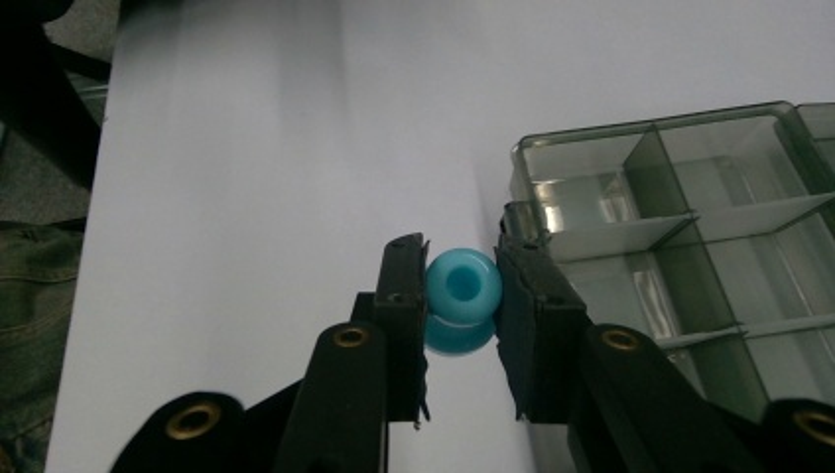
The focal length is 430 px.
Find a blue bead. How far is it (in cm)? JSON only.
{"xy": [461, 272], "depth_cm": 8.2}
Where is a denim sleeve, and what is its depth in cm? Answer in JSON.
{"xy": [38, 249], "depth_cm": 33.7}
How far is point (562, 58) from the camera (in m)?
0.27
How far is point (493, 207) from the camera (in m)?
0.23
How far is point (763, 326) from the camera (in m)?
0.17
